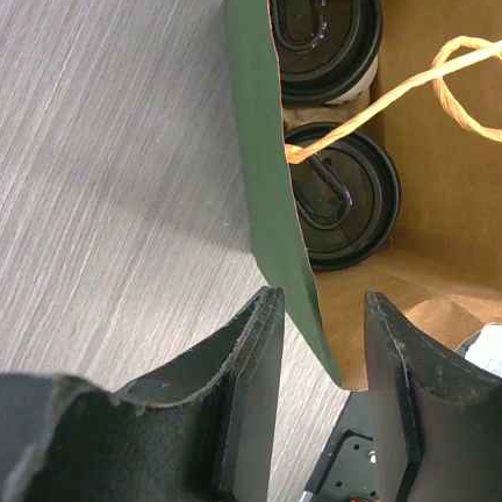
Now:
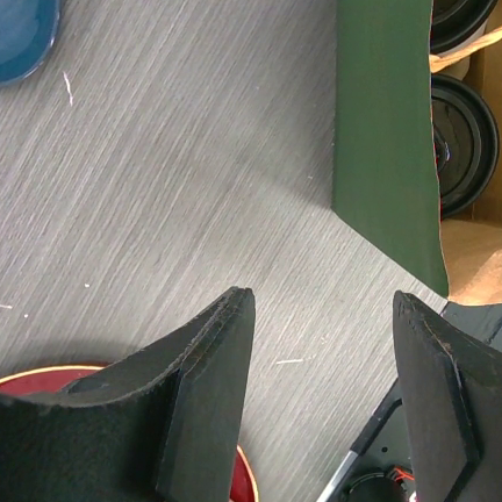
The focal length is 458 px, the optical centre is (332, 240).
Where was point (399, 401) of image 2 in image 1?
[348, 432]
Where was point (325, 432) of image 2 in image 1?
[277, 477]
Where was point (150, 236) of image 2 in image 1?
[61, 308]
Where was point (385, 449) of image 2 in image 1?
[339, 483]
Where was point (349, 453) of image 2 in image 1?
[304, 494]
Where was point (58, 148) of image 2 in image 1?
out of view
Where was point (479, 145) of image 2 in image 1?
[379, 190]
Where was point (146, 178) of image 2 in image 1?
[48, 247]
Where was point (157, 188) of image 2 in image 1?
[62, 257]
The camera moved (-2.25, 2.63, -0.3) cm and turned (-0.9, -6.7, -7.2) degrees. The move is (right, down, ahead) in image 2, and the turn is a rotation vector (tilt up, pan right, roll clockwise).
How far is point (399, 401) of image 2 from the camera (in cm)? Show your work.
Match in image 1: (348, 432)
Lens distortion: small
With the camera's turn undone = (348, 432) rotated by (0.9, 6.7, 7.2) degrees = (378, 429)
Parallax in y = 429 − 401 = 28 px
Pixels from centre = 429 − 240 = 189 px
Depth = (focal length × move down − pixels from centre × move ahead) / parallax = (458 × 2.63 − 189 × (-0.3)) / 28 = (1204.54 − (-56.7)) / 28 = 1261.24 / 28 = 45.0 cm
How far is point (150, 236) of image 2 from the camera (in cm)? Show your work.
Match in image 1: (61, 308)
Lens distortion: small
With the camera's turn undone = (61, 308) rotated by (0.9, 6.7, 7.2) degrees = (124, 268)
Parallax in y = 268 − 236 = 32 px
Pixels from centre = 268 − 240 = 28 px
Depth = (focal length × move down − pixels from centre × move ahead) / parallax = (458 × 2.63 − 28 × (-0.3)) / 32 = (1204.54 − (-8.4)) / 32 = 1212.94 / 32 = 37.9 cm
